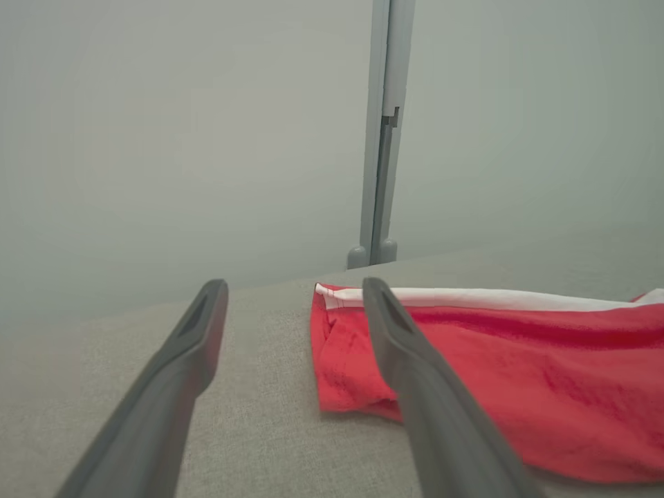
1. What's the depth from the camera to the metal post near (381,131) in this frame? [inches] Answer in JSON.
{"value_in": 25.8}
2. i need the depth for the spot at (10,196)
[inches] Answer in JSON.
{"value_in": 18.0}
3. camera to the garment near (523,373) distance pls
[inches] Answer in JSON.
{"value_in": 8.9}
